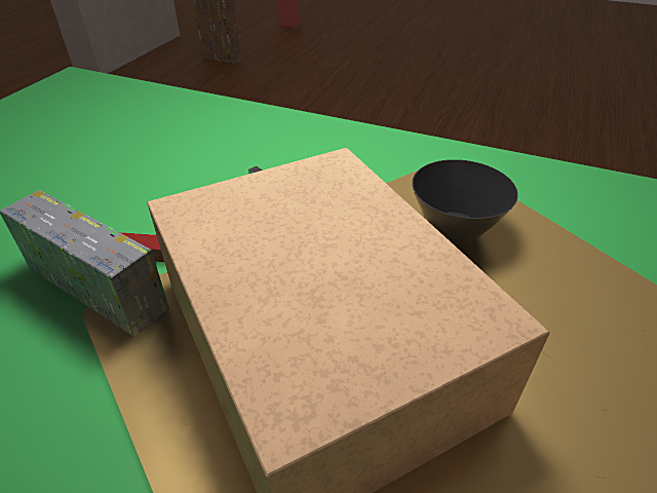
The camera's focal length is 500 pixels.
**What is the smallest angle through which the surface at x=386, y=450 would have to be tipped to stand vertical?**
0 deg

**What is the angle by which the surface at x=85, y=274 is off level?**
90 deg

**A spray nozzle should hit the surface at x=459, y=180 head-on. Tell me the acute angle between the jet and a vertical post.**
64 deg

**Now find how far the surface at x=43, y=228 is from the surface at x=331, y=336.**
24.8 cm

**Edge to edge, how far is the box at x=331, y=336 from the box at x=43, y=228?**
0.8 cm

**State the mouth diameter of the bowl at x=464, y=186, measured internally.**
9.0 cm

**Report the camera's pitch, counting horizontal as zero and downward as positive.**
41 deg

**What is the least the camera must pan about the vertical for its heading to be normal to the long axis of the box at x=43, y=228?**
33 deg

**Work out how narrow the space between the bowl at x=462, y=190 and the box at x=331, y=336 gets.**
4.3 cm

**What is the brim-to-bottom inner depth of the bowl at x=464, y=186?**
4.6 cm

